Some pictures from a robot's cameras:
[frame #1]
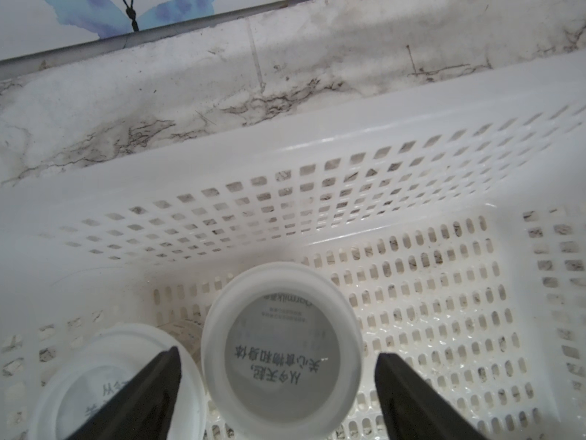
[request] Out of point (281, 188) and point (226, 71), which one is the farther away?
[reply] Point (226, 71)
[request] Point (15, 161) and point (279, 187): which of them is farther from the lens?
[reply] Point (15, 161)
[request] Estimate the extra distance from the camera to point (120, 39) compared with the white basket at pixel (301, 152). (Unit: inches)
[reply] 4.9 inches
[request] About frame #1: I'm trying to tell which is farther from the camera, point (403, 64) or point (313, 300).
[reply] Point (403, 64)
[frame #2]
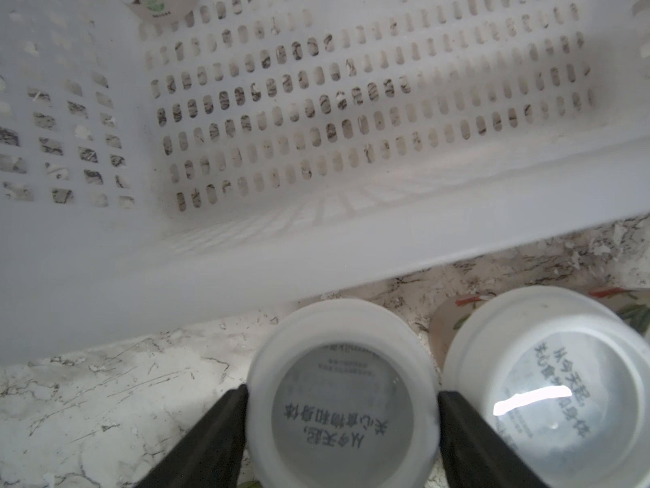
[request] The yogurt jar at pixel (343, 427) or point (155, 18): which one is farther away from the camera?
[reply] Point (155, 18)
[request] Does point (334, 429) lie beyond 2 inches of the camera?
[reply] Yes
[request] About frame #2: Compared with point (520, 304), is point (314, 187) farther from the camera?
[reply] Yes
